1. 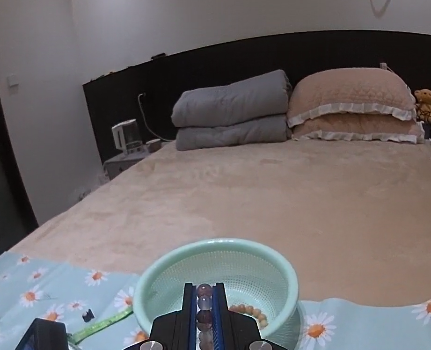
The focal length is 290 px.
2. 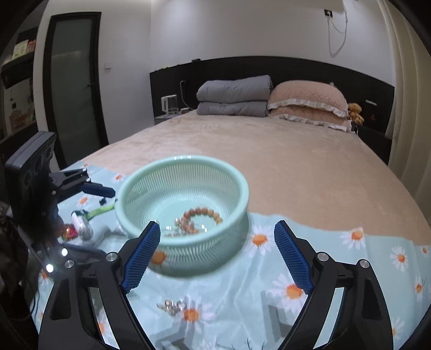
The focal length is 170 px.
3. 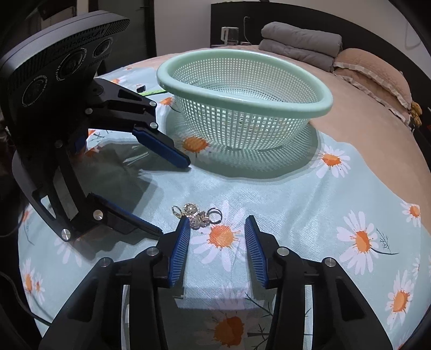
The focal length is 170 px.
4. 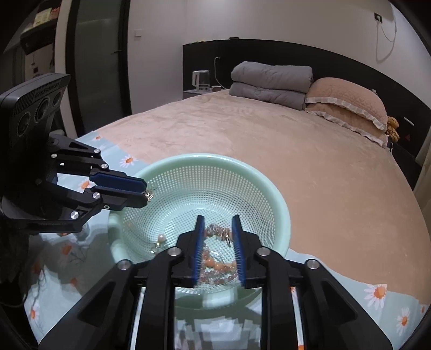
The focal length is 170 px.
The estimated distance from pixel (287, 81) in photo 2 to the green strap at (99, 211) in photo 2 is 155.2 cm.
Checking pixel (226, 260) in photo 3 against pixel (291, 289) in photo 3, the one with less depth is pixel (291, 289) in photo 3.
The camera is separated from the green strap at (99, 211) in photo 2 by 30.0 cm.
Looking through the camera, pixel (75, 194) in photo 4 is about 9.9 cm away.
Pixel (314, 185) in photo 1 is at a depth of 79.4 cm.
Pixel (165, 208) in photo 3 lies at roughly 13.4 cm from the camera.
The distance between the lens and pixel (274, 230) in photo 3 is 12.0 cm.
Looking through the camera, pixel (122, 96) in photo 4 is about 146.2 cm away.
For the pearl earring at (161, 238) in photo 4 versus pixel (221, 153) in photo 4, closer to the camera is the pearl earring at (161, 238) in photo 4.
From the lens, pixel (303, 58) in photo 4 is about 101.8 cm away.
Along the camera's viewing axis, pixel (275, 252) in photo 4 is 7.7 cm out.
